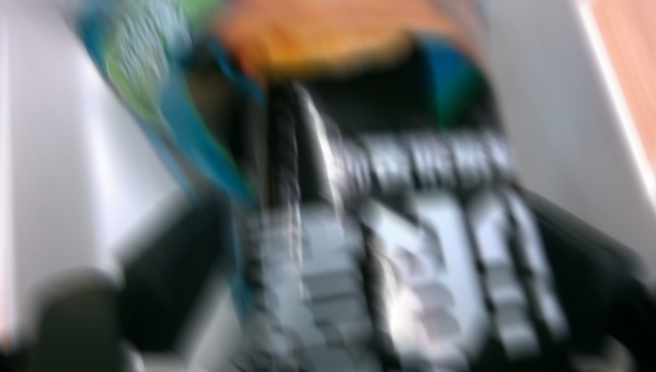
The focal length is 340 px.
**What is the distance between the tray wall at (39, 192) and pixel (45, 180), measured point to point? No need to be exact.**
approx 6 mm

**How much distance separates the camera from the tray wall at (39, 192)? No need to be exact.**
About 124 mm.

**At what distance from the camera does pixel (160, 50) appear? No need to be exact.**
88 mm or so.

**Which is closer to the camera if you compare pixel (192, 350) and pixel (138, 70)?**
pixel (138, 70)

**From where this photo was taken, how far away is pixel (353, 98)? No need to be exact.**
Maybe 71 mm.

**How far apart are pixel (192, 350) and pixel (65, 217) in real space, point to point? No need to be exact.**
About 73 mm, straight-line.

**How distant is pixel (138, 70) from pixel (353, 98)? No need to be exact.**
Roughly 65 mm in a straight line.

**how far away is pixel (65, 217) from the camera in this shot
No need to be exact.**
Estimated at 131 mm.

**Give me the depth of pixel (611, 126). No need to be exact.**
I'd say 111 mm.

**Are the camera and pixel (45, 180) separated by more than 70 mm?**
yes

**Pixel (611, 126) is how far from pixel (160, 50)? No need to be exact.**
About 142 mm apart.

